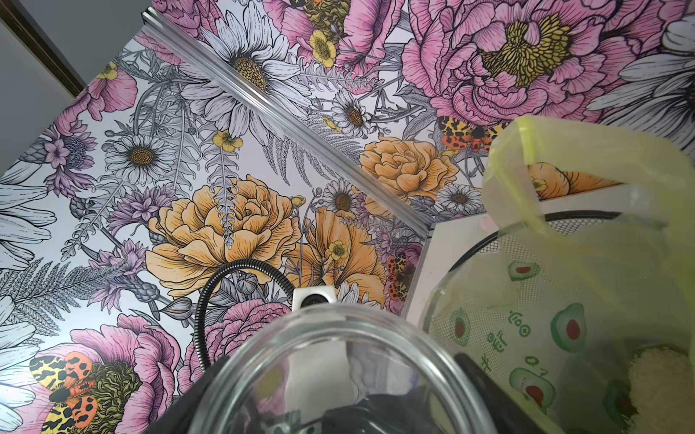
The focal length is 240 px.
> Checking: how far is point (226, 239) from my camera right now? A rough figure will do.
I'd say 0.60 meters.
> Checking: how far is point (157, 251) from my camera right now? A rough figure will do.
I'd say 0.54 meters.
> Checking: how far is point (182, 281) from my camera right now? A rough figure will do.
I'd say 0.55 meters.
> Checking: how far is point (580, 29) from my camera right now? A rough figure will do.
I'd say 0.30 meters.
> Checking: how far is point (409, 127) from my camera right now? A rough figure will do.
I'd say 0.54 meters.
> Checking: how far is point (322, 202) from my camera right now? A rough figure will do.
I'd say 0.71 meters.
